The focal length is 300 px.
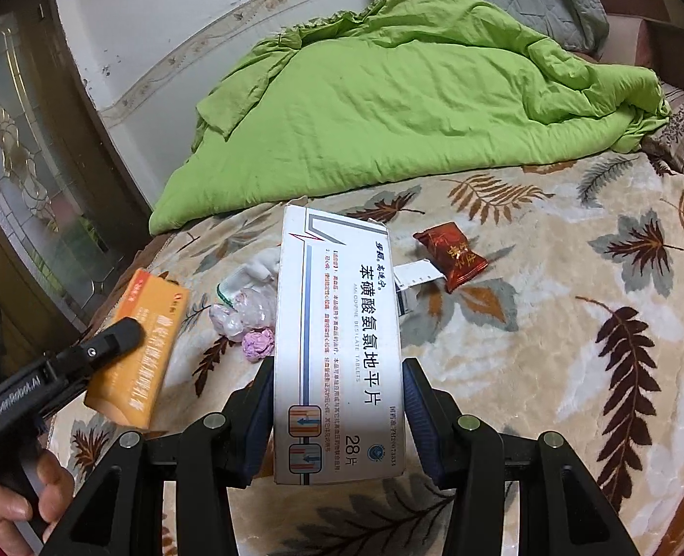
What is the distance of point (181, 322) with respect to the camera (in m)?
0.183

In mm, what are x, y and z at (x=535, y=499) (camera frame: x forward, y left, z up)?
(46, -48, -54)

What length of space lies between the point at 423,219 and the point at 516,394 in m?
0.253

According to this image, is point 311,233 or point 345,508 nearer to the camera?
point 311,233

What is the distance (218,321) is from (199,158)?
0.508m

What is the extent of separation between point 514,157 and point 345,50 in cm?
47.2

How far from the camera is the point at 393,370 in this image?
0.108m

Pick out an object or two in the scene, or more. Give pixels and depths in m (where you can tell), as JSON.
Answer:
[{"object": "green quilt", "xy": [392, 106], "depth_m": 0.501}, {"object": "white medicine box", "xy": [339, 339], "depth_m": 0.107}, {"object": "red candy wrapper", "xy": [450, 254], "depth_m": 0.265}, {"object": "leaf-patterned blanket", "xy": [562, 339], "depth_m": 0.179}, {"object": "glass-panelled door", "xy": [20, 155]}]

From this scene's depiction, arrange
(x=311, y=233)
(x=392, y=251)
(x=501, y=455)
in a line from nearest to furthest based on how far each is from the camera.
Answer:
(x=501, y=455) → (x=311, y=233) → (x=392, y=251)

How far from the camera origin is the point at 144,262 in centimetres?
61.4

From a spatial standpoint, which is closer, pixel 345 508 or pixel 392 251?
pixel 345 508

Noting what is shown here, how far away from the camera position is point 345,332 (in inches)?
4.30

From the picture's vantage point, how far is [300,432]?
3.58 inches

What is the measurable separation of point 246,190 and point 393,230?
0.347 meters

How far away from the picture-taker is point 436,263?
0.292 m

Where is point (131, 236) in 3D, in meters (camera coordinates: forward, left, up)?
(0.966, 0.842, 0.174)

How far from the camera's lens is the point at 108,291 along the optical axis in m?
0.834

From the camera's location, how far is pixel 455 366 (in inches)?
8.01
